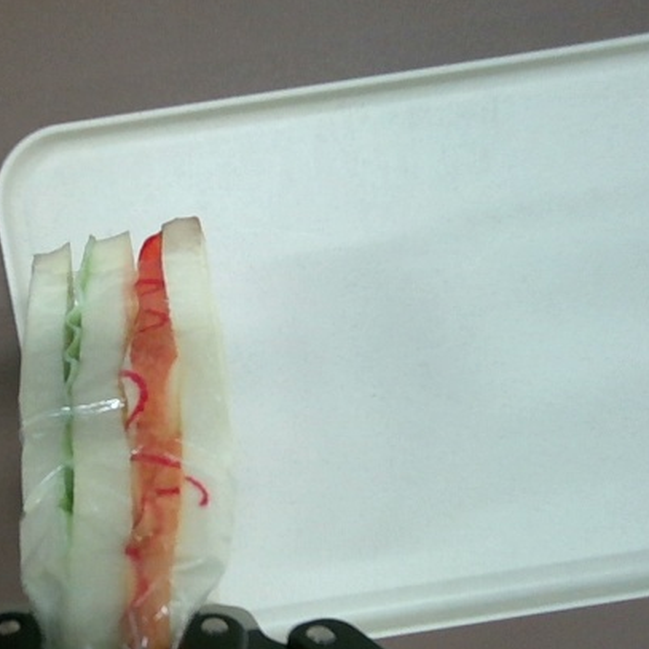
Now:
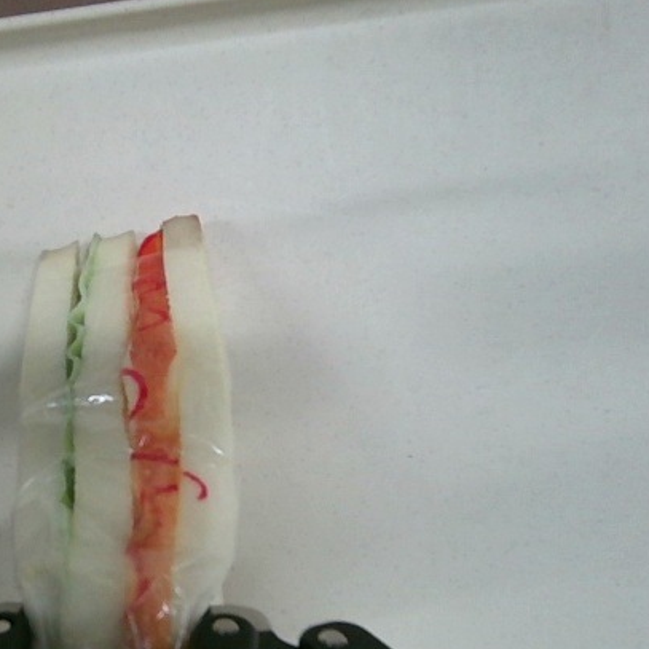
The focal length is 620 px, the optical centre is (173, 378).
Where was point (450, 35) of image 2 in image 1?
[396, 119]
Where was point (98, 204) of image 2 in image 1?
hidden
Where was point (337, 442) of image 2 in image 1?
[327, 387]
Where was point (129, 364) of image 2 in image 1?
moved
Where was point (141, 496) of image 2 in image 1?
moved
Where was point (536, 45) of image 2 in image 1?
[451, 124]
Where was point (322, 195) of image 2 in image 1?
[314, 224]
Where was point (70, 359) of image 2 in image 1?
moved
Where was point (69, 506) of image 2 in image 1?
moved
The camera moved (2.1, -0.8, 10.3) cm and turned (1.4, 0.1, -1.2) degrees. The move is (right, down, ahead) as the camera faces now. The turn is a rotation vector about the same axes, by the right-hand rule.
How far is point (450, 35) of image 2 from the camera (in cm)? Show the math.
In image 1: (396, 119)
Lens distortion: small
With the camera's turn undone = (396, 119) rotated by (-1.4, -0.1, 1.2) degrees = (398, 141)
Disparity in y = 141 - 35 = 106 px
Pixels from centre = 141 - 378 = -237 px
Depth = (focal length * move down - pixels from centre * move ahead) / disparity = (620 * (-0.8) - (-237) * 10.3) / 106 = (-496 - (-2441.1)) / 106 = 1945.1 / 106 = 18.3 cm
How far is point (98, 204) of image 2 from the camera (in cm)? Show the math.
In image 1: hidden, so can't triangulate
Depth by eye: about 19.1 cm
